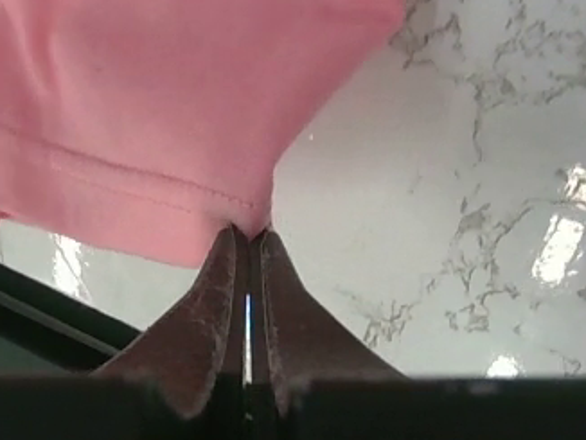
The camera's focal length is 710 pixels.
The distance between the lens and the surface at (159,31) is 190mm.
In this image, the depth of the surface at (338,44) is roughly 177mm.
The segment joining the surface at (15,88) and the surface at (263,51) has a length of 82mm.
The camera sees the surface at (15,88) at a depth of 208mm.
